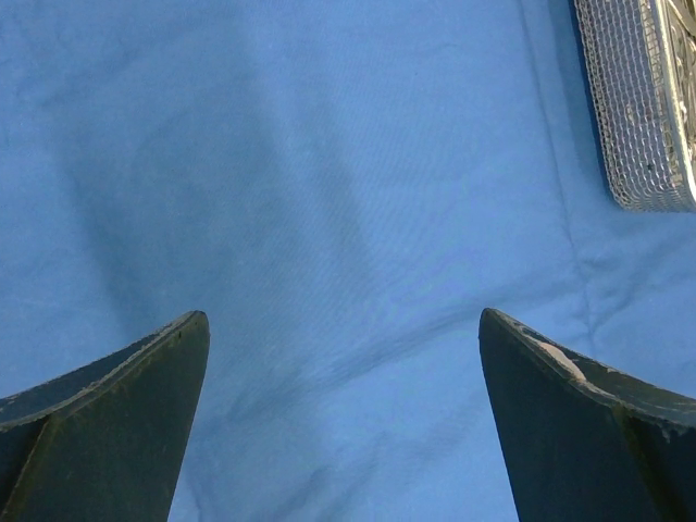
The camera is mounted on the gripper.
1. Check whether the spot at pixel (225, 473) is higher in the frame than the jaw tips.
no
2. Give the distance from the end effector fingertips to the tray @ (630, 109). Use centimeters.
30.7 cm
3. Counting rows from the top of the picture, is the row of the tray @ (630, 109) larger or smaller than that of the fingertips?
smaller
